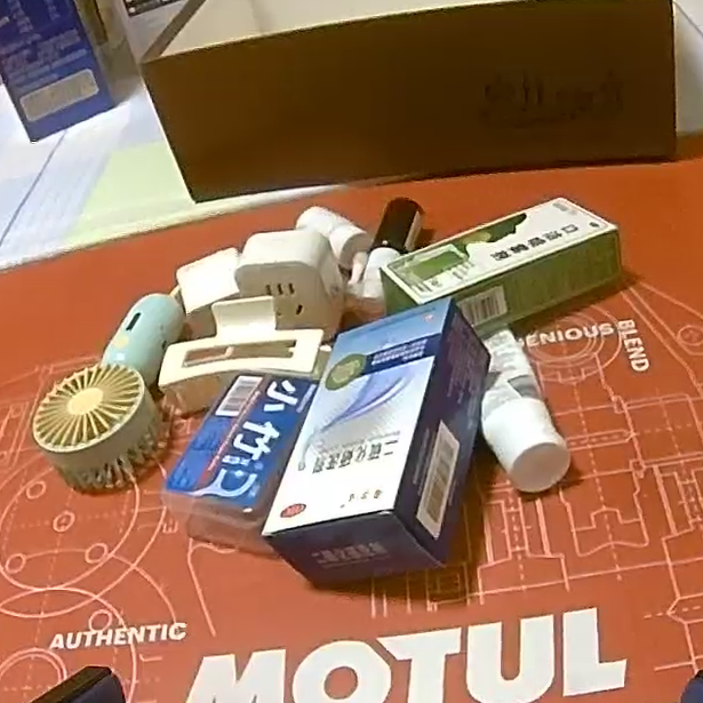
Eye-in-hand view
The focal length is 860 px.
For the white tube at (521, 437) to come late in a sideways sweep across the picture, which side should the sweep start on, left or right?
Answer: Left.
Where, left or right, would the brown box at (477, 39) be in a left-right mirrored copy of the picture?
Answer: Left.
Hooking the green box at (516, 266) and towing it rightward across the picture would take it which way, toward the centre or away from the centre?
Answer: Away from the centre.
